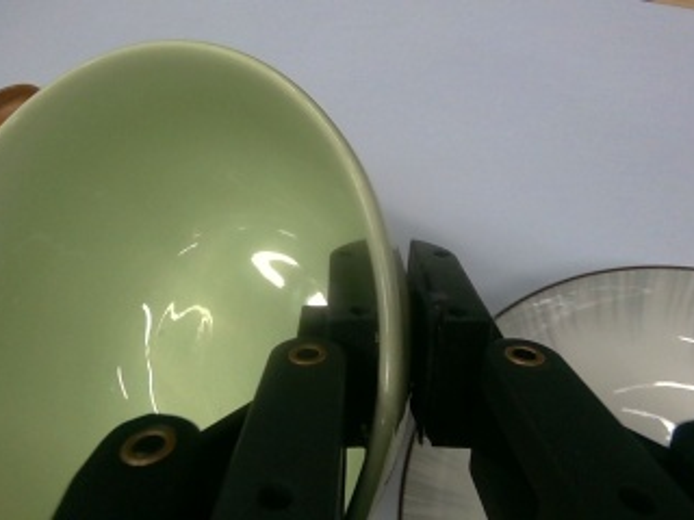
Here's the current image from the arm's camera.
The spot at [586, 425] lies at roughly 0.055 m from the camera.
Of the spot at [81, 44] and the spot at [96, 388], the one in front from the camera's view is the spot at [96, 388].
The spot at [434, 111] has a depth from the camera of 0.268 m.
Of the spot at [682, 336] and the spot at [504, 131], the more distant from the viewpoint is the spot at [504, 131].
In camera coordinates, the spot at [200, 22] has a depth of 0.361 m.
